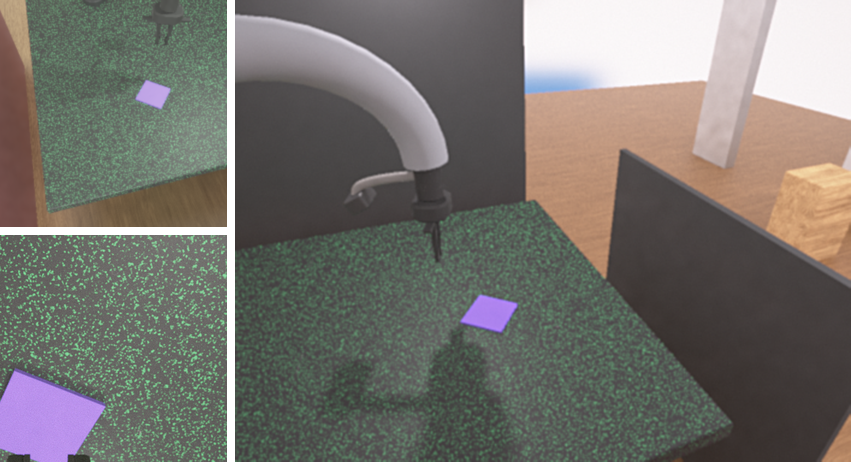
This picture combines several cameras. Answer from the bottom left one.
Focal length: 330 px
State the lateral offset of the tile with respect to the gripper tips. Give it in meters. Left 0.009m
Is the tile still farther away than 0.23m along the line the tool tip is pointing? No
